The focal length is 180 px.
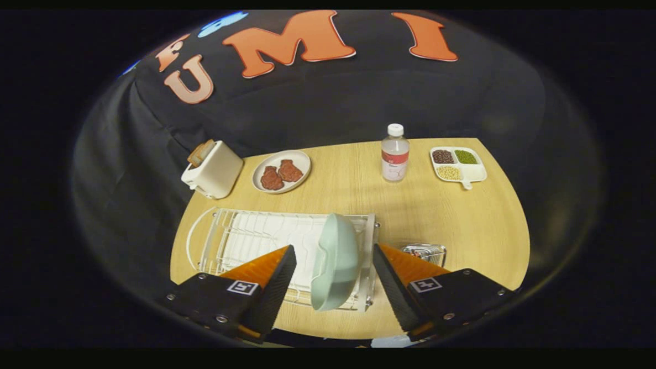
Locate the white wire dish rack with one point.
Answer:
[245, 237]

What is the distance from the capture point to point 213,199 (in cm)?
57.9

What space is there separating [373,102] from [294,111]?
24.5cm

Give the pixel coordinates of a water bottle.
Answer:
[395,153]

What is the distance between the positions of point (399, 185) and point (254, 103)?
528 mm

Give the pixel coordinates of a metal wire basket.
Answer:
(425, 252)

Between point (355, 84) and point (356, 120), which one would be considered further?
point (356, 120)

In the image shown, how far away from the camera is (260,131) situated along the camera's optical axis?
2.010 ft

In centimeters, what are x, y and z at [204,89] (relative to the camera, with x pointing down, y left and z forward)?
(-38.8, 43.7, 43.9)

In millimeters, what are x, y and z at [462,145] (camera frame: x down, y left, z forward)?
(-145, -428, 446)

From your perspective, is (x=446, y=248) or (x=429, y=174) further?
(x=429, y=174)

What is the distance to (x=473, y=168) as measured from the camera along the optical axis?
372 millimetres

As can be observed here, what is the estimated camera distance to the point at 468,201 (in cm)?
33.8

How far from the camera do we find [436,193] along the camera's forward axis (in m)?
0.382

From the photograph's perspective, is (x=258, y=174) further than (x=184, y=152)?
No

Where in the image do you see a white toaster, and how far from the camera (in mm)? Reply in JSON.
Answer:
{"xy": [212, 169], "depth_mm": 492}

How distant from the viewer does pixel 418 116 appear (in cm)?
47.6

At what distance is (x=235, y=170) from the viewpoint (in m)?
0.599

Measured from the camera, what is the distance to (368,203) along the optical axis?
16.51 inches

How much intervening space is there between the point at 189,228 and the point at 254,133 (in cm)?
50.0

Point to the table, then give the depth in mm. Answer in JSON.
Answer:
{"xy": [466, 223], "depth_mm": 310}

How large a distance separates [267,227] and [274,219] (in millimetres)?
31

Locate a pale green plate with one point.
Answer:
(335, 262)
